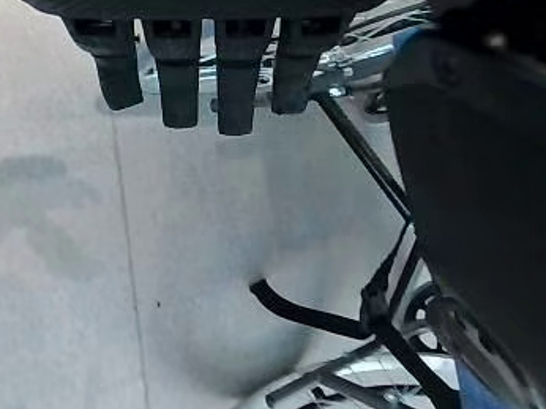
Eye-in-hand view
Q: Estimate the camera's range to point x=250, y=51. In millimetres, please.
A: 125 mm
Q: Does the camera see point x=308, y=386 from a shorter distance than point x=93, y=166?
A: No
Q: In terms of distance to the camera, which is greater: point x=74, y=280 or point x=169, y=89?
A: Point x=74, y=280
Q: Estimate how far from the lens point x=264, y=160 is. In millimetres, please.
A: 668 mm
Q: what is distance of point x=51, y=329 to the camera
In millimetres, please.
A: 603 mm
